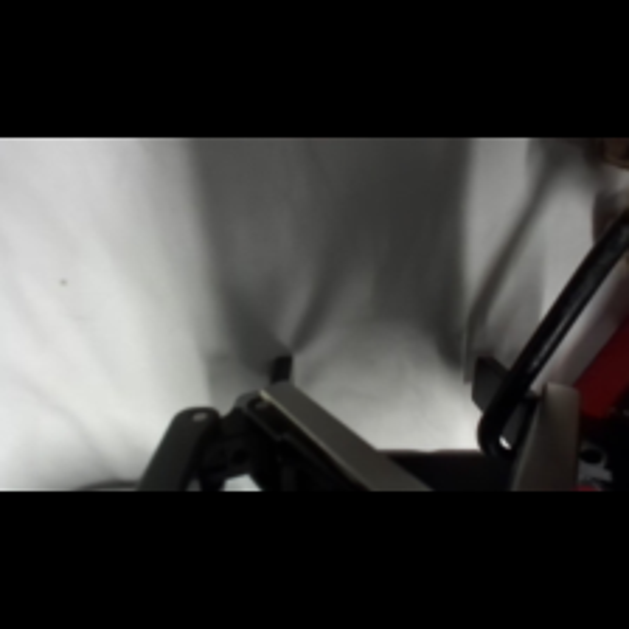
Question: Can you tell how far the point at (65, 242) is from the camera? Measure in cm. Digits only.
Answer: 12.8

Question: Looking at this photo, would you say the point at (276, 425) is nearer to the camera than the point at (447, 172)?
Answer: Yes

Question: For this image, determine the depth of the point at (416, 178). Measure in cm. Digits only.
Answer: 13.2

Question: Tell me the distance between the camera and the point at (15, 153). Measure in cm. Digits only.
Answer: 11.7

